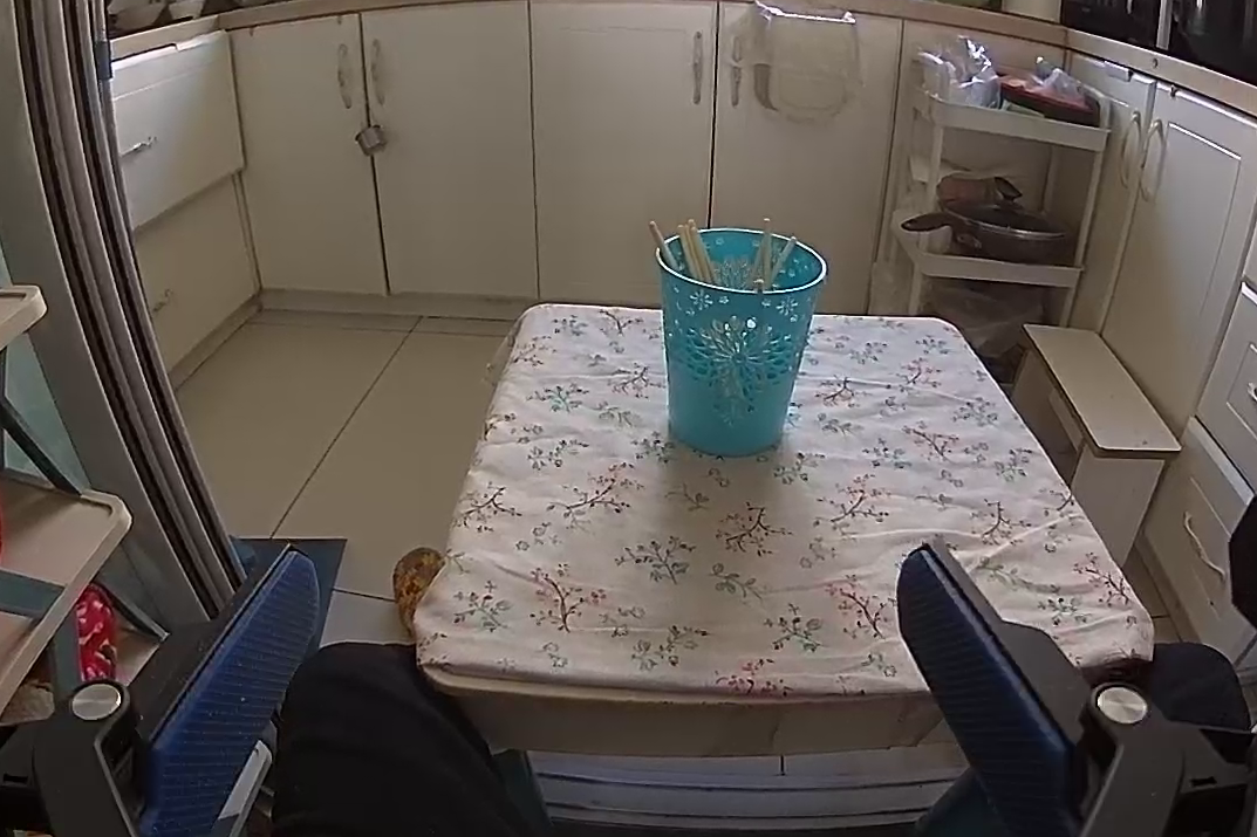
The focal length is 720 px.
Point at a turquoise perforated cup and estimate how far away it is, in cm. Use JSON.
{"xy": [740, 344], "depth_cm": 52.7}
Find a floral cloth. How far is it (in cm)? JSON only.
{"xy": [771, 547], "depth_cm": 49.5}
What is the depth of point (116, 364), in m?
0.463
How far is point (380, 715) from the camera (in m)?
0.345
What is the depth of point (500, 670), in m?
0.393
